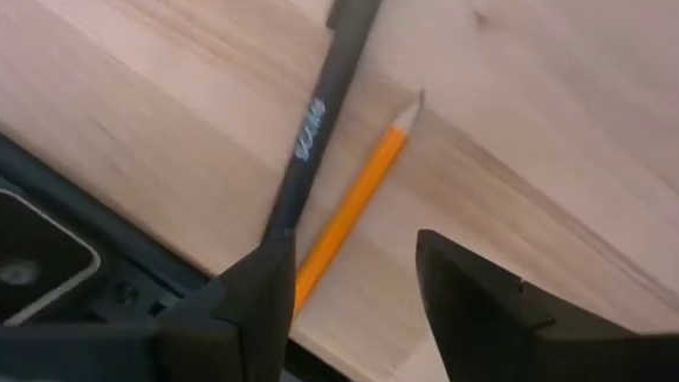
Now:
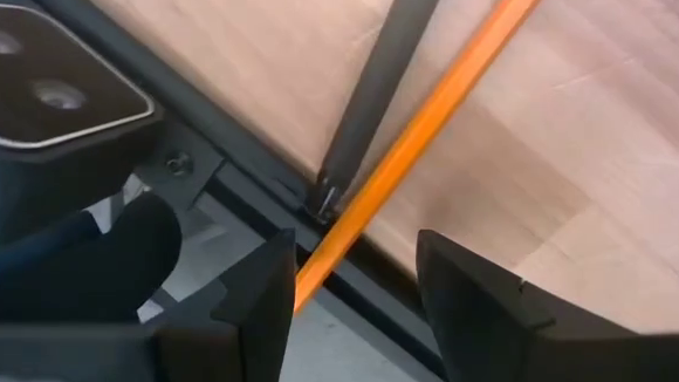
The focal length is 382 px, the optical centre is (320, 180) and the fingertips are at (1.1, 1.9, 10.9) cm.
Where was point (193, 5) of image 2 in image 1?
[132, 168]
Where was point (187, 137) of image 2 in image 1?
[128, 270]
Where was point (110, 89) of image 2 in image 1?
[63, 253]
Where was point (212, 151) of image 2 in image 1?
[152, 282]
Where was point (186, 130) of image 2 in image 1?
[126, 264]
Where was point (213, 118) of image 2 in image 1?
[147, 249]
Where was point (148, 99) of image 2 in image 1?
[94, 250]
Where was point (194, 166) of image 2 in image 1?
[138, 296]
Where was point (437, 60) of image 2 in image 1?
[327, 204]
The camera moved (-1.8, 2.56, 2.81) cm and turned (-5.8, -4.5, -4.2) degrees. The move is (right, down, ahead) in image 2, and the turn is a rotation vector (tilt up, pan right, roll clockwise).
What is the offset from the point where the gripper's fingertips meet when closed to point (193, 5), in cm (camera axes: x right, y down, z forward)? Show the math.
Same point in image 1: (132, 168)
Lens distortion: small
Without the rotation = (132, 168) rotated by (5.8, 4.5, 4.2) degrees = (169, 118)
Shift in y = 118 - 5 = 113 px
Pixels from centre = 118 - 180 = -62 px
Depth = (focal length · move down - pixels from centre · move ahead) / shift = (382 · 2.56 - (-62) · 2.81) / 113 = (977.92 - (-174.22)) / 113 = 1152.14 / 113 = 10.2 cm
Right of the camera = (x - centre x) · depth / focal length = (193 - 320) · 10.2 / 382 = -3.4 cm
Down from the camera = (y - centre y) · depth / focal length = (5 - 180) · 10.2 / 382 = -4.7 cm
Offset = (right, down, depth) - fingertips = (-3.4, -4.7, 10.2) - (1.1, 1.9, 10.9) = (-4.5, -6.6, -0.7) cm
Would closing now pinch that exact spot? no
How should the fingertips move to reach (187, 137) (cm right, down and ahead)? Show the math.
Same point in image 1: (128, 270)
Lens distortion: small
Without the rotation = (128, 270) rotated by (5.8, 4.5, 4.2) degrees = (163, 215)
Shift in y = 215 - 137 = 78 px
Pixels from centre = 215 - 180 = 35 px
Depth = (focal length · move down - pixels from centre · move ahead) / shift = (382 · 2.56 - 35 · 2.81) / 78 = (977.92 - 98.35) / 78 = 879.57 / 78 = 11.3 cm
Right of the camera = (x - centre x) · depth / focal length = (187 - 320) · 11.3 / 382 = -3.9 cm
Down from the camera = (y - centre y) · depth / focal length = (137 - 180) · 11.3 / 382 = -1.3 cm
Offset = (right, down, depth) - fingertips = (-3.9, -1.3, 11.3) - (1.1, 1.9, 10.9) = (-5.0, -3.2, 0.4) cm
Would closing now pinch that exact spot? no
